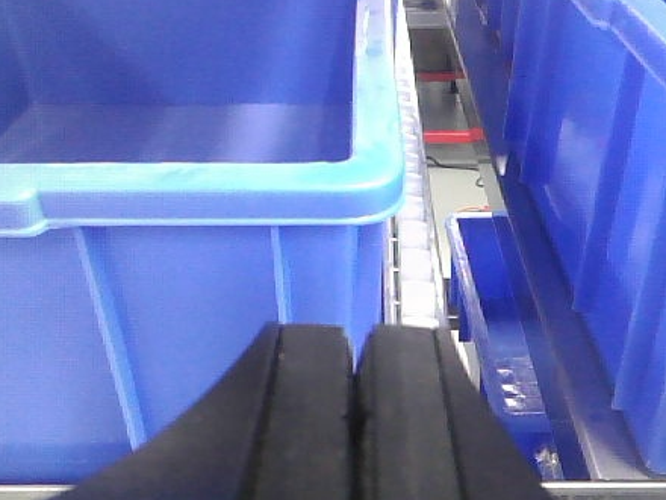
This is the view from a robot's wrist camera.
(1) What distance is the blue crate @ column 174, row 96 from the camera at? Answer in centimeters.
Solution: 67.3
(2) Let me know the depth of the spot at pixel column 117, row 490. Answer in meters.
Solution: 0.072
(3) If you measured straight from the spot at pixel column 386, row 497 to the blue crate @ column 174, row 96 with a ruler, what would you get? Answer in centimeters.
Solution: 63.5
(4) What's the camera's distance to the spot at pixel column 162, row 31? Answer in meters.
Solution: 0.639
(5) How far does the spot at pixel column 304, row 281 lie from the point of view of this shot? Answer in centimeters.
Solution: 26.0
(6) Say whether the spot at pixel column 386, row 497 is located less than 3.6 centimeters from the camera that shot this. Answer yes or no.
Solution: No.
